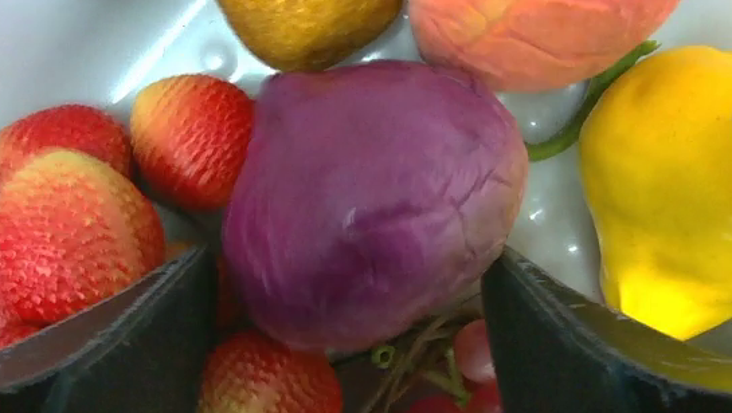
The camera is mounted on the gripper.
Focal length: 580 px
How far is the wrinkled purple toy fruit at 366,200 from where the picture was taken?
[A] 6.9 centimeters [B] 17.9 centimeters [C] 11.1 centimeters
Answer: C
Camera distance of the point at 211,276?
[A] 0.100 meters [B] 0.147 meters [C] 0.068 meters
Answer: B
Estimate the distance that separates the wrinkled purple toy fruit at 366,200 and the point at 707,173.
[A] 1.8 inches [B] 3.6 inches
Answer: B
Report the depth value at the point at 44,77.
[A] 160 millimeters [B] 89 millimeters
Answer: A
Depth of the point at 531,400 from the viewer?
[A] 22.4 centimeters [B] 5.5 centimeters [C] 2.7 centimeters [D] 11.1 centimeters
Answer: D
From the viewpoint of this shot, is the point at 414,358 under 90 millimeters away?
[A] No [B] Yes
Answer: A
